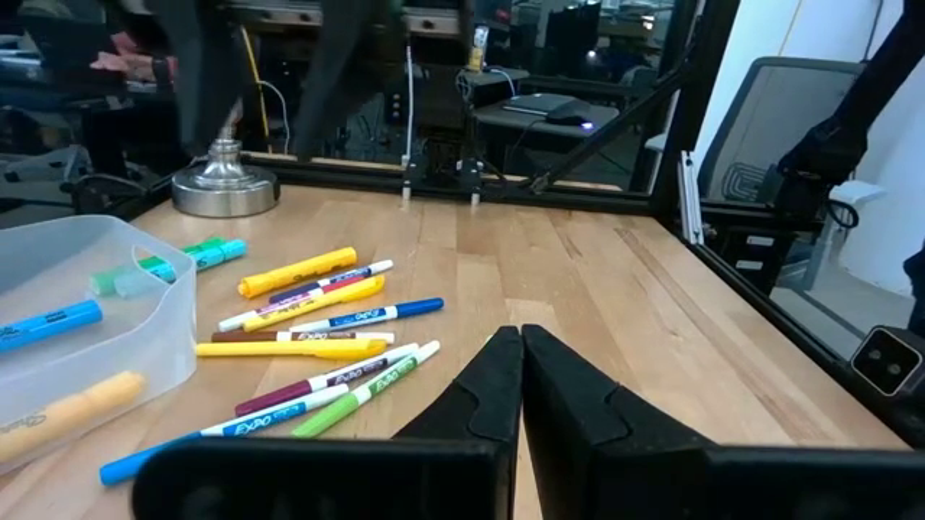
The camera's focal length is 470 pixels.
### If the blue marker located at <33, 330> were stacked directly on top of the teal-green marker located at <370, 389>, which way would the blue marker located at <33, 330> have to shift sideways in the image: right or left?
right

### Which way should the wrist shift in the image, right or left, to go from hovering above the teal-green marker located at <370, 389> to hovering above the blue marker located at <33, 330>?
left

